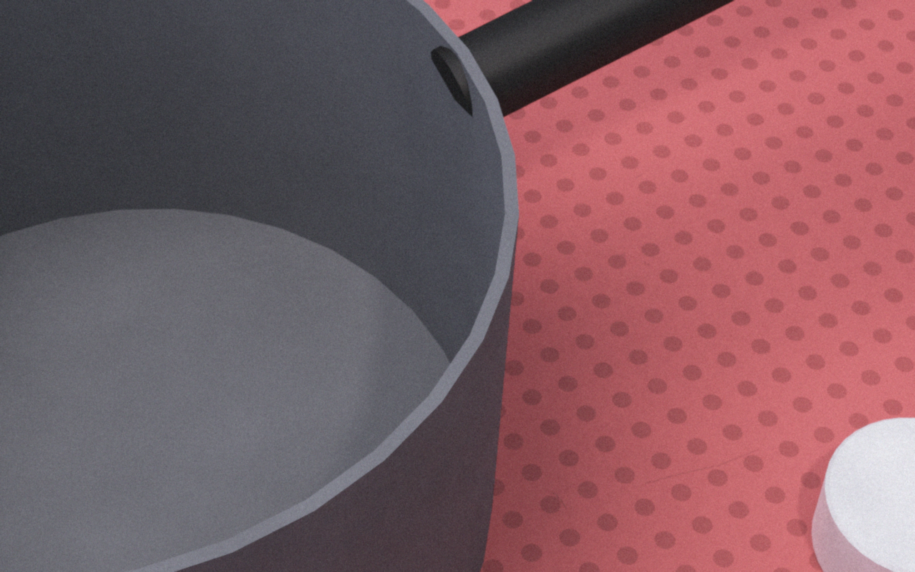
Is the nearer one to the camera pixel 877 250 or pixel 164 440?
pixel 164 440

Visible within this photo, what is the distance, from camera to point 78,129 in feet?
1.710

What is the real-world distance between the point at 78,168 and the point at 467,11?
0.146 m

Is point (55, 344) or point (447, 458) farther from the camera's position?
point (55, 344)

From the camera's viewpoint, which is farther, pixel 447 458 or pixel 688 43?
pixel 688 43

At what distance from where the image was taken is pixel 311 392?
507 mm

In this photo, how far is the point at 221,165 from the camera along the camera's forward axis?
0.531 m

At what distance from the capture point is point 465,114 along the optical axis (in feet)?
1.436

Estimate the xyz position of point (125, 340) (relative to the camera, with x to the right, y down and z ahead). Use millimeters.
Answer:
(-91, 15, 517)

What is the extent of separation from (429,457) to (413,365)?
0.440ft

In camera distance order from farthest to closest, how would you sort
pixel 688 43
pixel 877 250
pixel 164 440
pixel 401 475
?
pixel 688 43 > pixel 877 250 > pixel 164 440 > pixel 401 475

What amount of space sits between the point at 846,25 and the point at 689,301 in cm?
12.9

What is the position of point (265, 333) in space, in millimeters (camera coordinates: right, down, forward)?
(-53, 13, 520)

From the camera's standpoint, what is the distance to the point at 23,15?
1.600ft

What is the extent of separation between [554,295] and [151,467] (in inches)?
4.89

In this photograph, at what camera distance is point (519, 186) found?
560 millimetres

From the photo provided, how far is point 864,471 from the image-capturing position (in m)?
0.469

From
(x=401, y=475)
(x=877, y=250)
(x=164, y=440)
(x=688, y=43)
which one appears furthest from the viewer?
(x=688, y=43)

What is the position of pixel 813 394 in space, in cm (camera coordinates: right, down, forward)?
(9.7, 3.0, 51.3)

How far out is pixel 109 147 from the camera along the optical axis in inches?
20.81

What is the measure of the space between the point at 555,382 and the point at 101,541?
0.129 m

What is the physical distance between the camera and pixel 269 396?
0.506 m

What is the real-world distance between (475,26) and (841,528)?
0.222 m
